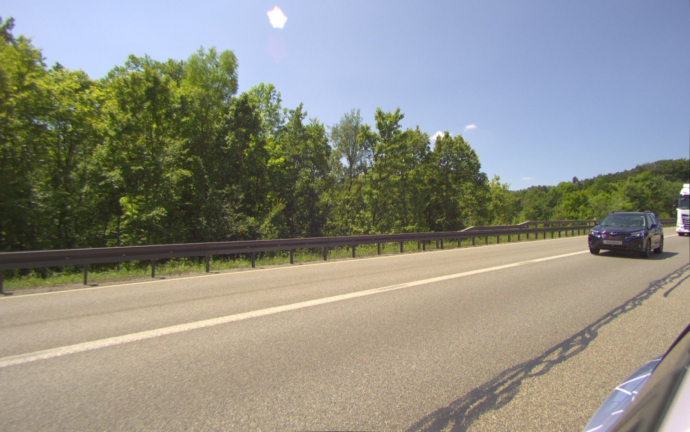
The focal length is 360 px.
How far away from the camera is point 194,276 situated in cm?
844

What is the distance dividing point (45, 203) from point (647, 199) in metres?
81.1

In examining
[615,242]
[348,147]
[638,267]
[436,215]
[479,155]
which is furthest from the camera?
[436,215]

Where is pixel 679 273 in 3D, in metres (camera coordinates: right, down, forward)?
(8.93, 1.54, 9.40)

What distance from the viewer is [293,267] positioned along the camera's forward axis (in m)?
9.93

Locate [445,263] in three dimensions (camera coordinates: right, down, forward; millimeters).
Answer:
(3166, 1506, 10791)

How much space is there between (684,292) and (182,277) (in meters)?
10.5

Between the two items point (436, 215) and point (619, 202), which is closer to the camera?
point (436, 215)

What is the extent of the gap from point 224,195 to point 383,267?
12026mm

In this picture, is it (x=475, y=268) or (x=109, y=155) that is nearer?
(x=475, y=268)

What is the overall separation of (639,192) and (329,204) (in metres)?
62.8

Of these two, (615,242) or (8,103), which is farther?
(8,103)

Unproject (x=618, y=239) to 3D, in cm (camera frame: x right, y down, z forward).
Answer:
(1033, 100, 1327)

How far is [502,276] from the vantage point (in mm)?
8581

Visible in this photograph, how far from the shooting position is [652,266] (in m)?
10.6

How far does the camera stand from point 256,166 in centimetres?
2164

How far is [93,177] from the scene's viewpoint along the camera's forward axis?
592 inches

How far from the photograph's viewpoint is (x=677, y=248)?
16.2 m

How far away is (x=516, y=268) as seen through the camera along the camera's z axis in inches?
391

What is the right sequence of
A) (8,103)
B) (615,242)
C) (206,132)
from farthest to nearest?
1. (206,132)
2. (8,103)
3. (615,242)

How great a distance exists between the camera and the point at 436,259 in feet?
39.1

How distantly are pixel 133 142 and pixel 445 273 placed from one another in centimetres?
1318

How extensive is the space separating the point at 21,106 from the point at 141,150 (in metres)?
5.42
